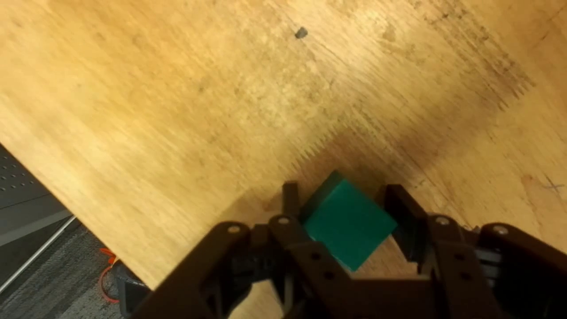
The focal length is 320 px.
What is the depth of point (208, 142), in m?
0.166
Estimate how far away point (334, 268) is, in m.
0.091
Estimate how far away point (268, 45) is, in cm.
16.2
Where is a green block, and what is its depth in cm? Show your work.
Position in the image: (349, 223)
Edges: (313, 194), (375, 247)
Span in pixels = √((375 − 313)² + (247 − 194)²) = 82 px
True span ≈ 3.9 cm
Depth = focal length × true span / span in pixels = 320 × 3.9 / 82 = 15.2 cm
